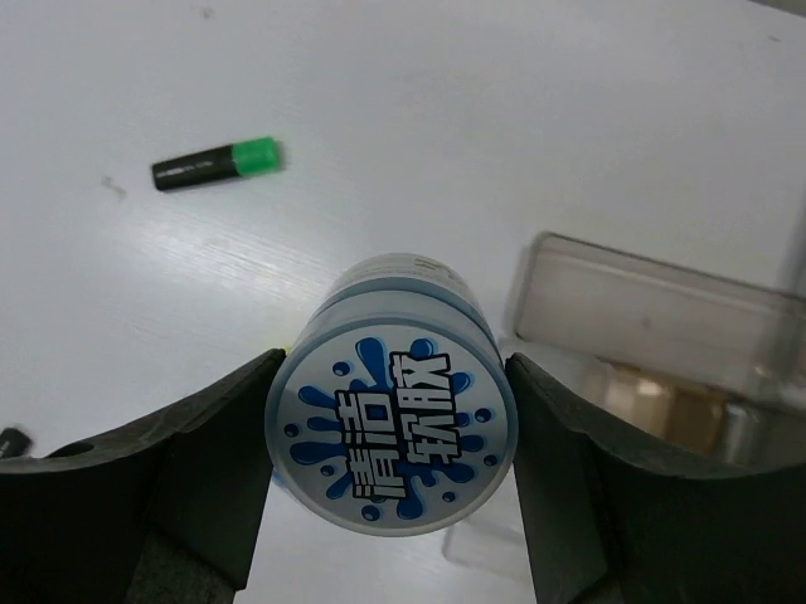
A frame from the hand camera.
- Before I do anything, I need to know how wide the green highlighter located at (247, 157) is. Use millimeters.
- 26 mm wide.
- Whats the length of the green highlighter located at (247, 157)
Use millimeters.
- I'd say 107 mm.
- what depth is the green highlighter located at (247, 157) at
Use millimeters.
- Roughly 395 mm.
